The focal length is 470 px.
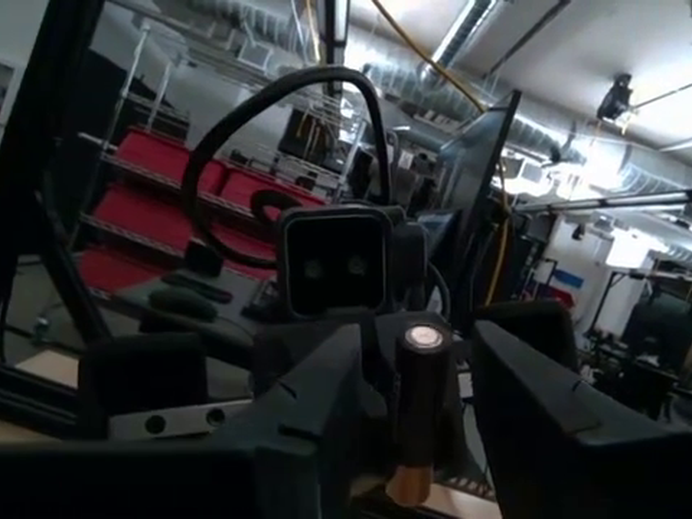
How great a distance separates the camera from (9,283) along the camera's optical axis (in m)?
0.517

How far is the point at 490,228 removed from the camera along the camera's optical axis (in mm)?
1147

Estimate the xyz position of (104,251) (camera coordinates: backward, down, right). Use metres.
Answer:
(-2.400, -0.040, -1.219)

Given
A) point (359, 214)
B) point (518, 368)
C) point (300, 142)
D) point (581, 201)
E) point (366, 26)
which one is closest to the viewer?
point (518, 368)

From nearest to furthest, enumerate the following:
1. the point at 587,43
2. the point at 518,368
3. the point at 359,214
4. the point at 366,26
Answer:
1. the point at 518,368
2. the point at 359,214
3. the point at 587,43
4. the point at 366,26

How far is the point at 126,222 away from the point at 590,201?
4173 mm

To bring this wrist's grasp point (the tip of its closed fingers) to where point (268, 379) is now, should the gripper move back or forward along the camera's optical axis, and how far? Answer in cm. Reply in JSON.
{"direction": "forward", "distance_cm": 5.0}

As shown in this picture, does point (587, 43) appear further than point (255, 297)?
Yes

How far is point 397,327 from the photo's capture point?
16.7 cm

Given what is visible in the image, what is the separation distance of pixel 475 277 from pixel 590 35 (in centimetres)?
305.4

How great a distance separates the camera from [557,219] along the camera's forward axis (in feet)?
16.075

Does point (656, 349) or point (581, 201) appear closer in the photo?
point (656, 349)

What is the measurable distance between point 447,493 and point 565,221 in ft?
15.797

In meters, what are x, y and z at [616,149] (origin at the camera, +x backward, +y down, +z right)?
(-4.227, -1.024, 2.510)

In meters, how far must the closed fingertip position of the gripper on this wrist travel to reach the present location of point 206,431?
0.095

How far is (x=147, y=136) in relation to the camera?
238.5 cm

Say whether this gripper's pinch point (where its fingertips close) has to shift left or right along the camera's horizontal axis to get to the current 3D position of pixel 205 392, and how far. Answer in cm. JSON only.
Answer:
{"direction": "left", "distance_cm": 6.8}

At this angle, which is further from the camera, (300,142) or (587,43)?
(300,142)

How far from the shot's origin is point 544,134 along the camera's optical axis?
4292mm

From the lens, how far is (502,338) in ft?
0.297

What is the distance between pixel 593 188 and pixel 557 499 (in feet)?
16.997

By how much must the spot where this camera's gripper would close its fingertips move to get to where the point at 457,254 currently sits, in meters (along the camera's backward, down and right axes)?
(-0.770, -0.029, 0.197)

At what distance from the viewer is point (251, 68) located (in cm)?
431.7

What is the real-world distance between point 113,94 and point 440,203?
2.422 m

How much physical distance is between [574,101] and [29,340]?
14.562 ft

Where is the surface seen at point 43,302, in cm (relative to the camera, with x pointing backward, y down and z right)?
(-287.0, 25.7, -182.3)

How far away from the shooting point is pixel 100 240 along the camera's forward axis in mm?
2396
